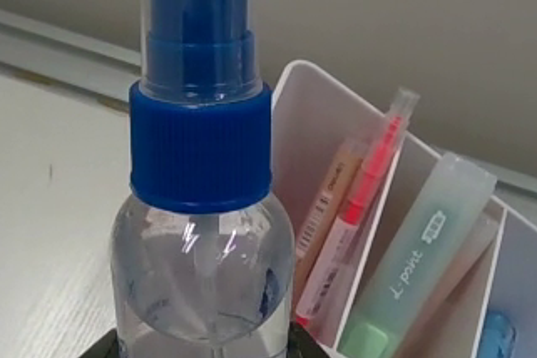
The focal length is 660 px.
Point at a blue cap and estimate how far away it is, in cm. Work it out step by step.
Location: (201, 99)
Edge pixels: (144, 65), (256, 65)
Size in the image = 256 − 144 = 112 px
Real size ≈ 1.7 cm
Distance = focal length × real size / size in the image = 660 × 1.7 / 112 = 10.0 cm
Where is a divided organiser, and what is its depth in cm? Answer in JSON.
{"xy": [527, 276], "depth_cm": 29.7}
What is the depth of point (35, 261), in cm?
34.4
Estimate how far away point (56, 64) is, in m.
0.42
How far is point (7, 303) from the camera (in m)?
0.33
